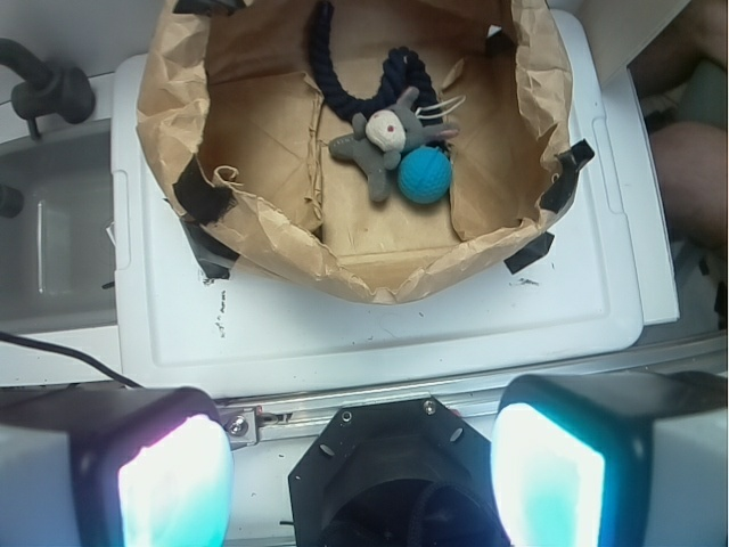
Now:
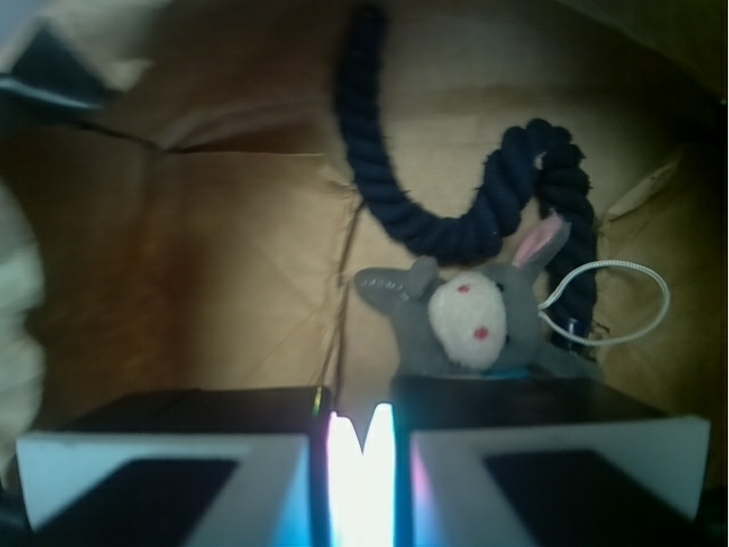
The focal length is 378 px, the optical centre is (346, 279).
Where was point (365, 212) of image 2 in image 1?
[325, 106]
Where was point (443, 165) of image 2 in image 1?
[363, 81]
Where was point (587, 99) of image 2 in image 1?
[425, 46]
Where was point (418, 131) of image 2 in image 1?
[348, 66]
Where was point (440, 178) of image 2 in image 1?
[362, 87]
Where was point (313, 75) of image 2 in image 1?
[294, 38]
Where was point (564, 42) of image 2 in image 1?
[410, 19]
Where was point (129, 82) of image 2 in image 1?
[248, 5]
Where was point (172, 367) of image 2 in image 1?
hidden
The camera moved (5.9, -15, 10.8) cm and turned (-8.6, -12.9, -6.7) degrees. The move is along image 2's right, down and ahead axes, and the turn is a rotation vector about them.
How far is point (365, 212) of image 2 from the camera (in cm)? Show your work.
Same point in image 1: (325, 106)
Lens distortion: small
Corrected for the turn = (325, 106) rotated by (8.6, 12.9, 6.7) degrees = (439, 31)
Disparity in y = 31 - 212 = -181 px
Pixels from centre = 31 - 279 = -248 px
Depth = (focal length * move down - pixels from centre * move ahead) / disparity = (378 * (-15) - (-248) * 10.8) / (-181) = (-5670 - (-2678.4)) / (-181) = -2991.6 / (-181) = 16.5 cm
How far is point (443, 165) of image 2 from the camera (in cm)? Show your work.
Same point in image 1: (363, 81)
Lens distortion: small
Corrected for the turn = (363, 81) rotated by (8.6, 12.9, 6.7) degrees = (488, -1)
Disparity in y = -1 - 165 = -166 px
Pixels from centre = -1 - 279 = -280 px
Depth = (focal length * move down - pixels from centre * move ahead) / disparity = (378 * (-15) - (-280) * 10.8) / (-166) = (-5670 - (-3024)) / (-166) = -2646 / (-166) = 15.9 cm
